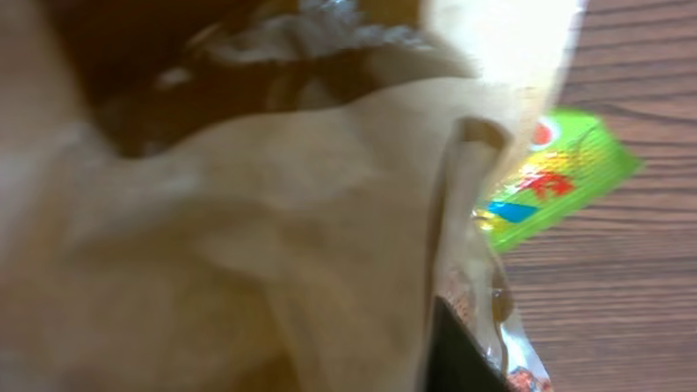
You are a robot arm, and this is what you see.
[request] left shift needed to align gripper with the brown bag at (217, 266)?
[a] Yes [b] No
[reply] a
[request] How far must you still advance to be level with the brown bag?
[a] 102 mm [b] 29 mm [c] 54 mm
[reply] c
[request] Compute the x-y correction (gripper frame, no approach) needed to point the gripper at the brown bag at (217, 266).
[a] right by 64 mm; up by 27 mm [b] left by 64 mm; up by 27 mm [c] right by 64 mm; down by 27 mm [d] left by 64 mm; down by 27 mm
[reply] d
